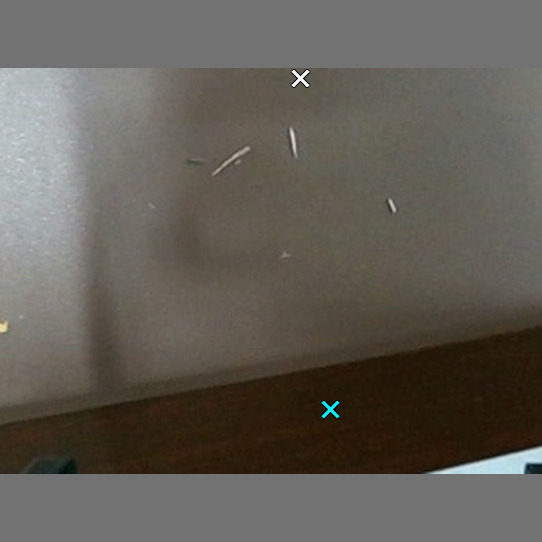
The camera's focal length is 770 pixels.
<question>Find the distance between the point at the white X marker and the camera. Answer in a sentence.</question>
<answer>It's roughly 27.7 cm from the lens.</answer>
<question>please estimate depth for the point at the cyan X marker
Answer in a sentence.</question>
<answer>I'd say 27.9 cm.</answer>
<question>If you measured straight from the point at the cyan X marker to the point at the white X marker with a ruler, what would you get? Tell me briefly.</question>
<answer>Estimated: 12.1 cm.</answer>
